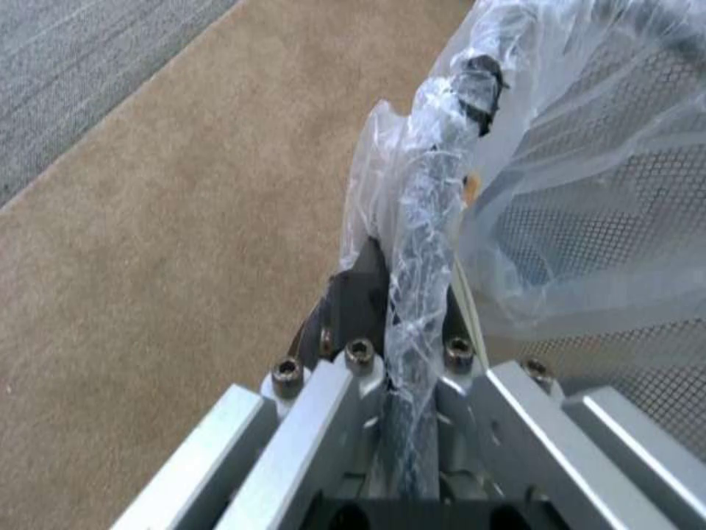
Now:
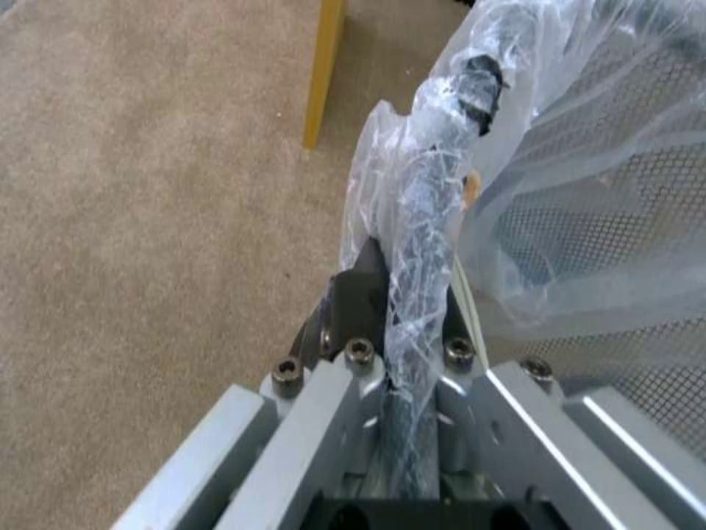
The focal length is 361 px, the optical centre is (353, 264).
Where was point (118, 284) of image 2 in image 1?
[299, 266]
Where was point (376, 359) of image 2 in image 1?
moved
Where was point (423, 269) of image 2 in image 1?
moved
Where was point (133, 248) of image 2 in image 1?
[311, 238]
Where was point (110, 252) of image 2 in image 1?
[294, 236]
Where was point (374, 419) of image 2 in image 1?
moved
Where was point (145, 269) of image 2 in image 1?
[320, 260]
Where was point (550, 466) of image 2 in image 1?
on the gripper
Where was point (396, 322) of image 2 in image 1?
moved
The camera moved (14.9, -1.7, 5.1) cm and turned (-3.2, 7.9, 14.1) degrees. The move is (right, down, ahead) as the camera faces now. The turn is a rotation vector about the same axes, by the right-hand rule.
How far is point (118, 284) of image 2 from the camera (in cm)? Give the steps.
In image 1: (299, 266)
Lens distortion: small
With the camera's turn undone = (299, 266) rotated by (3.2, -7.9, -14.1) degrees = (247, 265)
Parallax in x = 247 − 118 = 129 px
Pixels from centre = 247 − 353 = -106 px
Depth = (focal length × move right − pixels from centre × move ahead) / parallax = (361 × 14.9 − (-106) × 5.1) / 129 = (5378.9 − (-540.6)) / 129 = 5919.5 / 129 = 45.9 cm
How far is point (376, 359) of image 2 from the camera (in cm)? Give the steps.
In image 1: it moved, so can't triangulate
Depth by eye ≈ 10.0 cm
